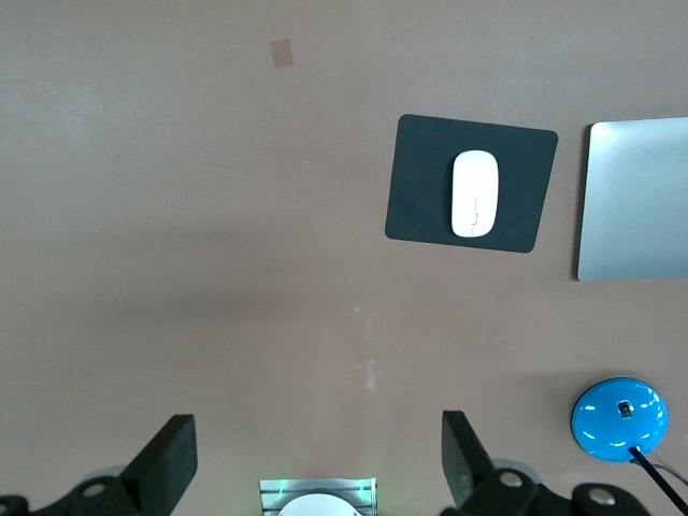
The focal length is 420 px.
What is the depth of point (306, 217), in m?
0.567
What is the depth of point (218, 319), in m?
0.609
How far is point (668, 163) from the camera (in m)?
0.535
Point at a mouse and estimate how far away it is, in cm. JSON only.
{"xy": [476, 172], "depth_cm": 52.8}
